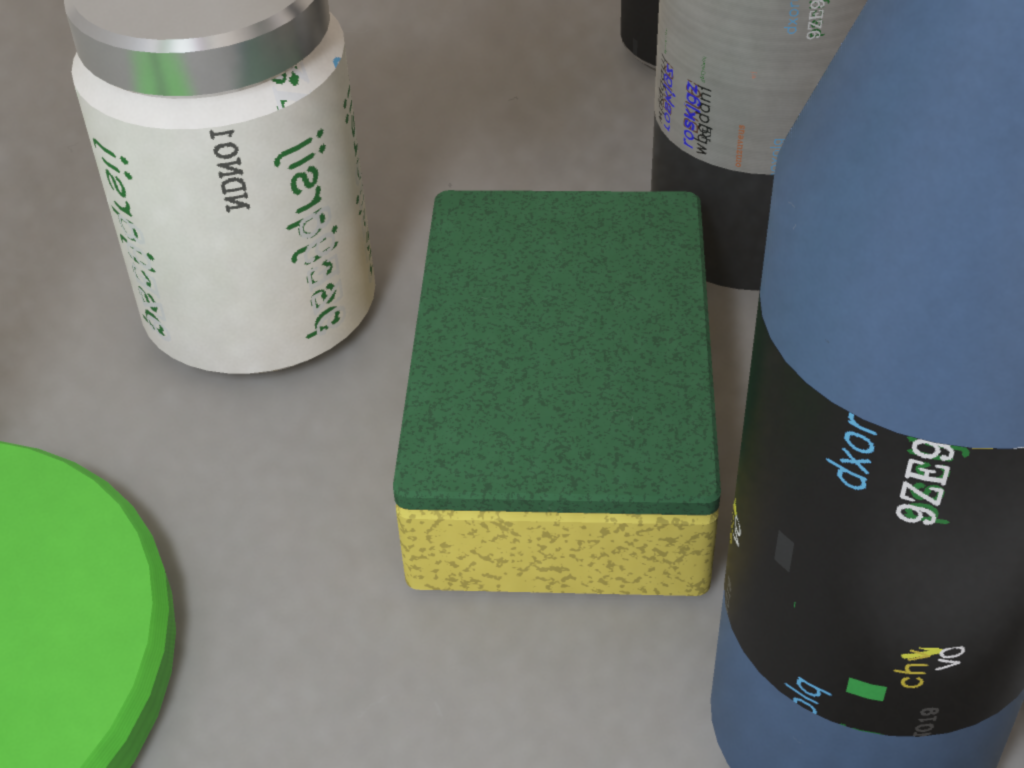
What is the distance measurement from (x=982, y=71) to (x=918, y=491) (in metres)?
0.065

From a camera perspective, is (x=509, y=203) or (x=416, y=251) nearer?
(x=509, y=203)

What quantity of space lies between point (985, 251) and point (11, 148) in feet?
1.185

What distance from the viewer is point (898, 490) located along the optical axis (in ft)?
0.689

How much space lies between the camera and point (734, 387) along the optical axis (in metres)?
0.373

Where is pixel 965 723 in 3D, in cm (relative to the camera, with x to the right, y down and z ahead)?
(8.0, 6.0, 25.2)

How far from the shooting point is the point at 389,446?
1.185 feet

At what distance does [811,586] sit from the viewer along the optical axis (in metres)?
0.235

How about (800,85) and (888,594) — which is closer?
(888,594)

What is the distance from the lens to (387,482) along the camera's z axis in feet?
1.157

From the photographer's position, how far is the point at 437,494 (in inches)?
11.94

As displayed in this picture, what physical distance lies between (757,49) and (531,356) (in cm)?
9.4

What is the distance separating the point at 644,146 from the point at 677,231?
94 millimetres

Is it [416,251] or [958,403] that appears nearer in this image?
[958,403]

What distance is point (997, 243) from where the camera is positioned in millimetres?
180

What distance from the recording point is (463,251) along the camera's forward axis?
36.0cm

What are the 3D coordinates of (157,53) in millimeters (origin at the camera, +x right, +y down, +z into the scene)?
(-77, -72, 309)

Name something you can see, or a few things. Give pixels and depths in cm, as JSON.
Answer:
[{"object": "sponge", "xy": [561, 398], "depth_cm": 32.2}]
